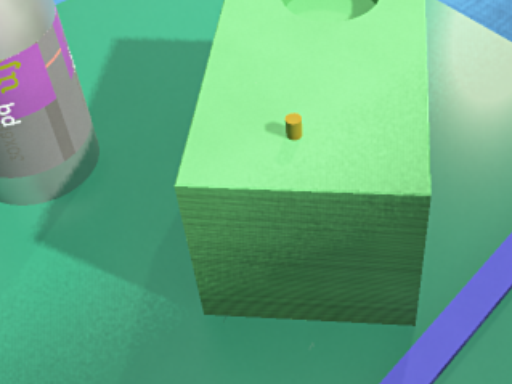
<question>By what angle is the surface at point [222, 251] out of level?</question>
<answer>90°</answer>
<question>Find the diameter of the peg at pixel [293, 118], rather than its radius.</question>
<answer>0.5cm</answer>
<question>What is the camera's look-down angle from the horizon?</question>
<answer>47°</answer>
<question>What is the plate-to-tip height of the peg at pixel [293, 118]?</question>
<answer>0.6cm</answer>
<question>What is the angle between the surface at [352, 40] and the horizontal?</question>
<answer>0°</answer>
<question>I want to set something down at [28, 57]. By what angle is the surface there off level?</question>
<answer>90°</answer>
